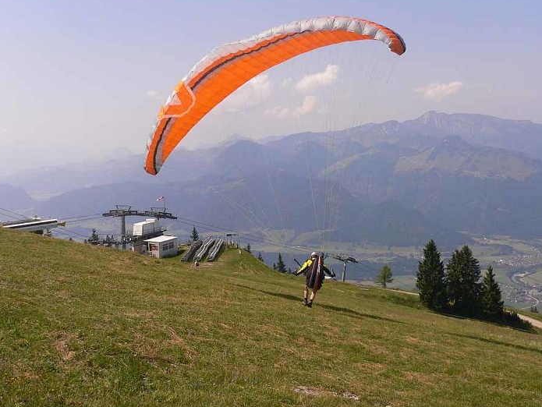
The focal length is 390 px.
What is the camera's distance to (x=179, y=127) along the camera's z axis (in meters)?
20.0

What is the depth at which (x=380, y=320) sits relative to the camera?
63.4ft

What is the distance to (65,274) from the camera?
1509cm

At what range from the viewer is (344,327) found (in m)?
15.1

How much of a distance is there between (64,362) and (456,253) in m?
59.2

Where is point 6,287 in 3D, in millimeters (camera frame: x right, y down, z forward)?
(-7687, 2431, 11453)

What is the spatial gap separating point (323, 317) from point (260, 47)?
12.5 metres

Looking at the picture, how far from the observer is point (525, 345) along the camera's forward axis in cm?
1913

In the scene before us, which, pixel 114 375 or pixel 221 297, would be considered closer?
pixel 114 375

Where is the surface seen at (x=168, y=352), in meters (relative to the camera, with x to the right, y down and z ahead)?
(-2.33, 3.37, 8.93)

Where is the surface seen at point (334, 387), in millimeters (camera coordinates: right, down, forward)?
(1439, 4127, 8896)

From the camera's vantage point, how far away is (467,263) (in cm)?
5504

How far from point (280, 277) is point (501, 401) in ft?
112

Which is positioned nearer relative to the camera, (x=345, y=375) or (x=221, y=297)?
(x=345, y=375)

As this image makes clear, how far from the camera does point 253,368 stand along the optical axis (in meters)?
9.18

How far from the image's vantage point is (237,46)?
1840 cm

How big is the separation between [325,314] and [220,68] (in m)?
12.4

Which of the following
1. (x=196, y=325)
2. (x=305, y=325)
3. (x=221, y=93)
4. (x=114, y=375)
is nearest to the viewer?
(x=114, y=375)

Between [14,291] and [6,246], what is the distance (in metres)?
9.43

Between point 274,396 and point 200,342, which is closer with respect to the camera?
point 274,396

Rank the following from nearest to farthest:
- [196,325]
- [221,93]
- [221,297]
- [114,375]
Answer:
[114,375] → [196,325] → [221,297] → [221,93]

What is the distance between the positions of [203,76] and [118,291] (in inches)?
415

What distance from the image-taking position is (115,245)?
189 ft
